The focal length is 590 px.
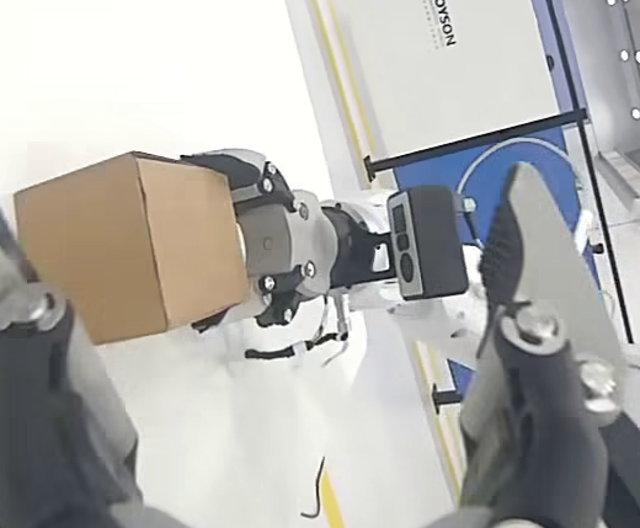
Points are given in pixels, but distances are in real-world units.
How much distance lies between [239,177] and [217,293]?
0.077 metres

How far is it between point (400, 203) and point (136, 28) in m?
0.234

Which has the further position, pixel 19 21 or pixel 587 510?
pixel 19 21

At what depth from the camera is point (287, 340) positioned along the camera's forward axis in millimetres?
572

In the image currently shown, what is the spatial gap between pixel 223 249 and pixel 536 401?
262 millimetres

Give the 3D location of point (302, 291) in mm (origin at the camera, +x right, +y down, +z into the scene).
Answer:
(-11, 17, 383)

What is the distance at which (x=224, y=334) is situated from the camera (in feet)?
1.552

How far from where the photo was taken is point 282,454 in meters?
0.539

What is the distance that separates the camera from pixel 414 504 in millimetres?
2882

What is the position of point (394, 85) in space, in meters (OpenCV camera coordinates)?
(0.394, -0.933, 3.013)

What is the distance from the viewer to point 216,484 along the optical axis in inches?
17.25

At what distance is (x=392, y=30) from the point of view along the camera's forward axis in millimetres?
2894

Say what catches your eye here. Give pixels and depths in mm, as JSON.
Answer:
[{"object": "carton", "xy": [131, 249], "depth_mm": 272}]

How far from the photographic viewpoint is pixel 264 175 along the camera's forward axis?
14.12 inches

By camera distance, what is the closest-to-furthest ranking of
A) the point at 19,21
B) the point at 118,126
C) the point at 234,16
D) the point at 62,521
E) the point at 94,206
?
1. the point at 62,521
2. the point at 94,206
3. the point at 19,21
4. the point at 118,126
5. the point at 234,16

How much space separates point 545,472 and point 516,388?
0.47 inches

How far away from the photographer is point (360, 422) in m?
2.520

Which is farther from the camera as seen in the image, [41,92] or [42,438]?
[41,92]
